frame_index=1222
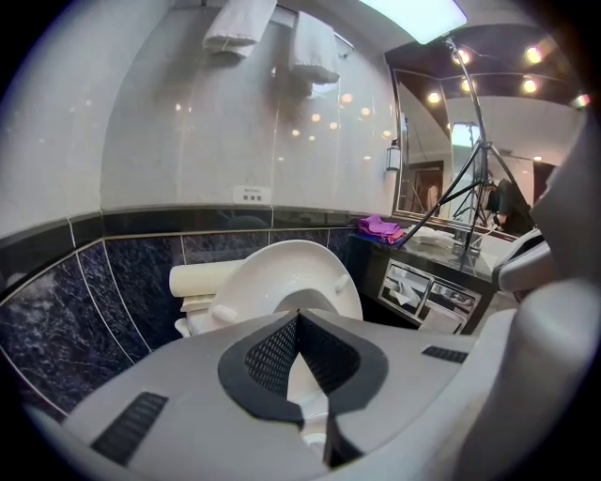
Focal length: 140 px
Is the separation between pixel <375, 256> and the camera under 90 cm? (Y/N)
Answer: Y
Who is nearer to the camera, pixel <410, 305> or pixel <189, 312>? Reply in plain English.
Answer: Pixel <189, 312> is closer.
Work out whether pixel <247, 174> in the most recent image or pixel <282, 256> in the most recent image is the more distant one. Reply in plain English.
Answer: Probably pixel <247, 174> in the most recent image.
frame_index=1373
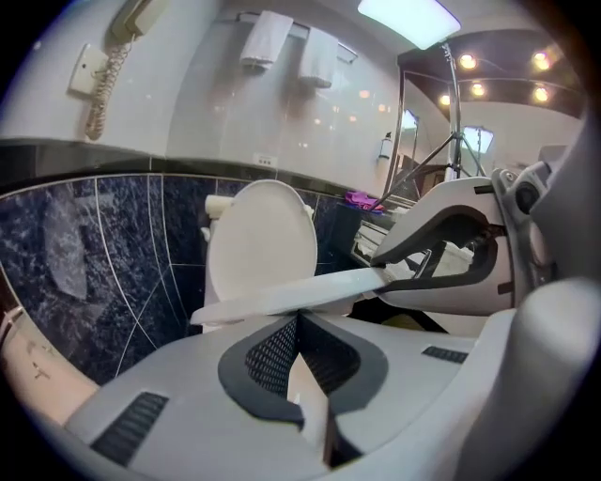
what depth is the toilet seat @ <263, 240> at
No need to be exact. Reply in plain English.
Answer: It's about 43 cm away.
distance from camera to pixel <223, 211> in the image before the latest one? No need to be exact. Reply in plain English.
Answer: The depth is 32 cm.
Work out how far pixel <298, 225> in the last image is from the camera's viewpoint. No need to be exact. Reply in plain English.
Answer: I'd estimate 47 cm.
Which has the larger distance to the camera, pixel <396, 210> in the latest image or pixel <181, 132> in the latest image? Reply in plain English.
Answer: Probably pixel <396, 210> in the latest image.
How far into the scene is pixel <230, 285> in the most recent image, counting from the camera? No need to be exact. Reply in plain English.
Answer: Looks like 41 cm.
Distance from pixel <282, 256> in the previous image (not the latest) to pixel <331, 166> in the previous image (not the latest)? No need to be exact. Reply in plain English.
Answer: ~39 cm
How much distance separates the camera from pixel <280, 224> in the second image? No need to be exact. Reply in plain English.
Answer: Roughly 45 cm.
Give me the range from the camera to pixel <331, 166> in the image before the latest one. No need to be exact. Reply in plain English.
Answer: Looks like 45 cm.
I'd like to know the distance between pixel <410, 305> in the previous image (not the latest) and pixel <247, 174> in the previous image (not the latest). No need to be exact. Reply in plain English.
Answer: 63 cm
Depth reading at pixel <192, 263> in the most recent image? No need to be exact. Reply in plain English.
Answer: Pixel <192, 263> in the most recent image sits about 58 cm away.
